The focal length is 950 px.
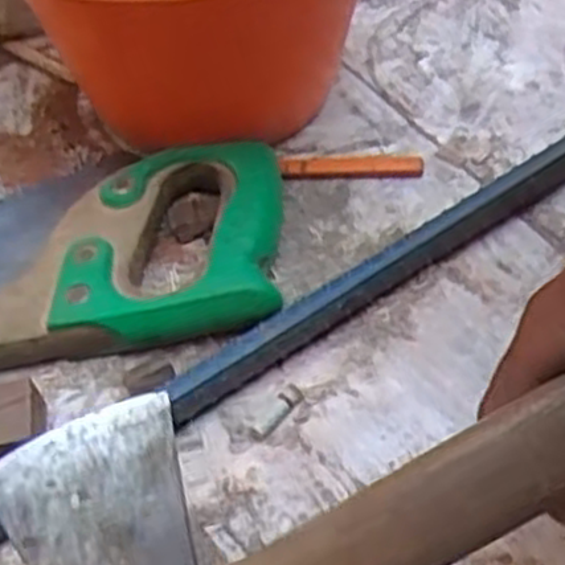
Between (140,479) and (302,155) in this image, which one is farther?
(302,155)

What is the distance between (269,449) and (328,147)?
195mm

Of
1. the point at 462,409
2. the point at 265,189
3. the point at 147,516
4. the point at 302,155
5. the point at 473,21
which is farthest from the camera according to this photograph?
the point at 473,21

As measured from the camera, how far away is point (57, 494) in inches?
12.59

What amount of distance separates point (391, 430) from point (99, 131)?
10.19 inches

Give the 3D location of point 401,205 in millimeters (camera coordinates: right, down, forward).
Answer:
(66, -42, 522)

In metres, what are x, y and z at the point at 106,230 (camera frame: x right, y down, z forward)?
(-0.089, -0.027, 0.488)

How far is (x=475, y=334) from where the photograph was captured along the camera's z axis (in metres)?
0.47

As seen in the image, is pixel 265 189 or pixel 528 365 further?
pixel 265 189

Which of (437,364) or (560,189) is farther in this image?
(560,189)

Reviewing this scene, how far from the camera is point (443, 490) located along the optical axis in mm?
317

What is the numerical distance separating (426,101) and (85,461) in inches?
13.39

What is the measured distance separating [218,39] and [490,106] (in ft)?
0.61

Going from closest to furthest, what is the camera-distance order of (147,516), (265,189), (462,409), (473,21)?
(147,516)
(462,409)
(265,189)
(473,21)

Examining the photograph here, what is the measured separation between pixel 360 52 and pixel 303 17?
0.12 meters

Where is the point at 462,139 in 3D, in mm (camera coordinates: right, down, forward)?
(105, -84, 549)

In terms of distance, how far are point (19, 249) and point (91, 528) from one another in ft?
0.73

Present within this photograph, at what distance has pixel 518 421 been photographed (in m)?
0.33

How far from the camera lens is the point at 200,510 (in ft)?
1.38

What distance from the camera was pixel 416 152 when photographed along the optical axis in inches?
21.33

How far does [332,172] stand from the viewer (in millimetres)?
537

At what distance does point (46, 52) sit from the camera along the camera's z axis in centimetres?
62.0

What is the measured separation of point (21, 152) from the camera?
1.851 feet
